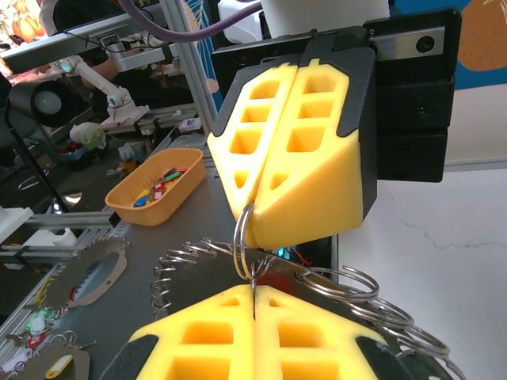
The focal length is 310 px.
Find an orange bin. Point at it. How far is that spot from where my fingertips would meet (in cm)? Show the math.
Where the fingertips would meet: at (256, 301), depth ≈ 9.4 cm
Orange bin: at (122, 197), depth ≈ 74.6 cm
Forward = object depth − fingertip depth = 74.6 − 9.4 = 65.2 cm
Right of the fingertips ≈ -31.3 cm
Down from the fingertips ≈ -1.6 cm
Straight-line distance = √(forward² + right² + down²) = √(65.2² + (-31.3)² + (-1.6)²) = 72.3 cm
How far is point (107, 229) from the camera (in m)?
0.73
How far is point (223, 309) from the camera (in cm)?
7.5
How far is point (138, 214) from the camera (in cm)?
66.7
